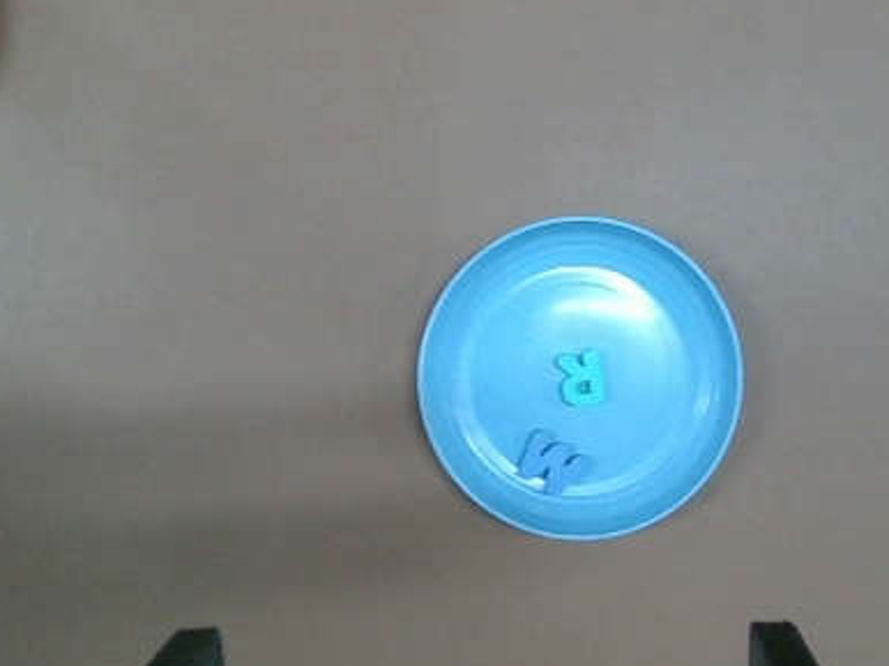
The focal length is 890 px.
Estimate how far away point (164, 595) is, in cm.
57.4
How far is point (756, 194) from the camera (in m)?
0.567
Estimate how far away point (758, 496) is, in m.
0.570
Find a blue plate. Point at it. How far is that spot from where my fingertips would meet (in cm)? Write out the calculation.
Where the fingertips would meet: pixel (489, 637), depth ~ 16.4 cm
Blue plate: pixel (581, 356), depth ~ 56.1 cm
Ahead = object depth - fingertip depth = 56.1 - 16.4 = 39.7 cm
Right of the fingertips ~ 3.2 cm
Down from the fingertips ~ -3.3 cm
Straight-line distance = sqrt(ahead**2 + right**2 + down**2) = sqrt(39.7**2 + 3.2**2 + (-3.3)**2) = 40.0 cm
